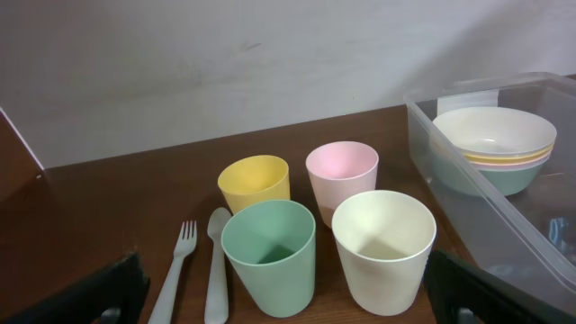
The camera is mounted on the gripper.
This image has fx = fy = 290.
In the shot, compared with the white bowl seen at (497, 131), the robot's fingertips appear lower.
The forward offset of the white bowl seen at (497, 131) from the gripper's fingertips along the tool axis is 27.9 centimeters.
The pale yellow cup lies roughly 26.1 centimeters from the fingertips.
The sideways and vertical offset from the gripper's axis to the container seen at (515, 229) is 15.0 centimeters to the right and 5.1 centimeters down.
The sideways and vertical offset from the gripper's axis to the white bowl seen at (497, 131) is 26.5 centimeters to the right and 5.4 centimeters down.
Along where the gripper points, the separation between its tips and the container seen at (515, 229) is 8.2 centimeters.
